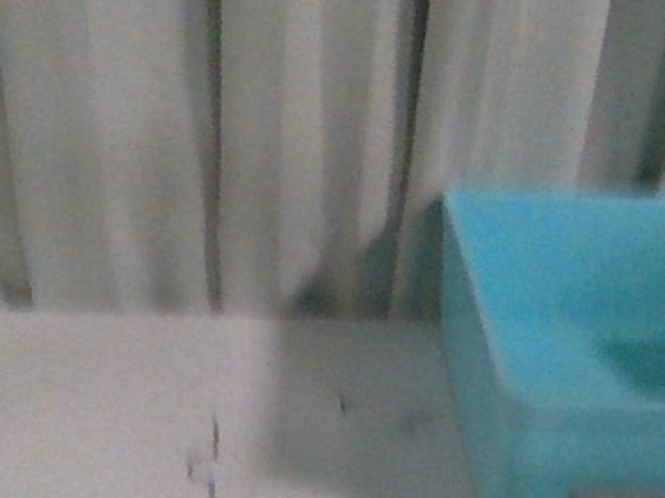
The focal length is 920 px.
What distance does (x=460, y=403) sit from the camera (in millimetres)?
533

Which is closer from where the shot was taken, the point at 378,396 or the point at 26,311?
the point at 378,396

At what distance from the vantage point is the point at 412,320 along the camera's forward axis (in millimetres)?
660

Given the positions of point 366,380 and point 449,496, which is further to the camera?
point 366,380

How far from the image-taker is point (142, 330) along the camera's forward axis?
0.631 metres

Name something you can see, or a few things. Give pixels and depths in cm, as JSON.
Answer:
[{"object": "box", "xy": [622, 332], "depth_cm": 64.9}]

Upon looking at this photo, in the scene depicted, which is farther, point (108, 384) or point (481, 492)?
point (108, 384)

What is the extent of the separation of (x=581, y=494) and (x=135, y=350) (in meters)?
0.332

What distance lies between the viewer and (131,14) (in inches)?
21.55

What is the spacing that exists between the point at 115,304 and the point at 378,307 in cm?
18.9

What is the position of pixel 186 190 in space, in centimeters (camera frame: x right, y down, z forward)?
(-9.7, -3.8, 60.9)

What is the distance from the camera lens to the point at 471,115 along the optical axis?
1.881ft

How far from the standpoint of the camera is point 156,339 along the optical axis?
623 mm

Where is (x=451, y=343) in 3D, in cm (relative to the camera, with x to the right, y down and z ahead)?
(7.4, 6.0, 57.7)

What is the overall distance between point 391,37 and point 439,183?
0.099 meters

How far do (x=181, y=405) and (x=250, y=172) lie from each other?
0.511ft

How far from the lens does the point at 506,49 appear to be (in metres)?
0.552

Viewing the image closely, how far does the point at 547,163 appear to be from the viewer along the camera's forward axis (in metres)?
0.602
